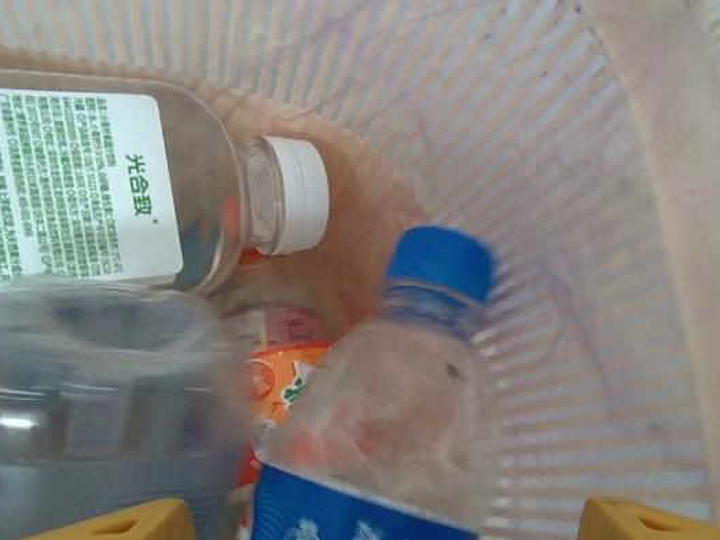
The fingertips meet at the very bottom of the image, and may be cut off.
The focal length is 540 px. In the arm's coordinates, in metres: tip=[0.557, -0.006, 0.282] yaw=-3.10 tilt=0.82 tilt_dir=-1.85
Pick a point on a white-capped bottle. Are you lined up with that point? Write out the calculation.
White-capped bottle: pixel (94, 179)
Where the gripper would land if lowered vertically: (351, 521)
Gap right in the image ≈ -0.066 m
Gap up in the image ≈ 0.089 m
Image right, in the arm's axes = (cos(yaw), sin(yaw)) = (cos(-3.10), sin(-3.10)) = (-0.999, -0.042)
Image up, in the arm's axes = (-sin(yaw), cos(yaw)) = (0.042, -0.999)
Move = gap right * image right + gap up * image up = -0.066 * (-0.999, -0.042) + 0.089 * (0.042, -0.999) = (0.070, -0.086) m
Goal = tip + move = (0.557, -0.006) + (0.070, -0.086) = (0.627, -0.092) m
Distance to move = sqrt(0.070^2 + (-0.086)^2) = 0.111 m
Lined up (within 0.02 m)? 0.111 >= 0.02, so no
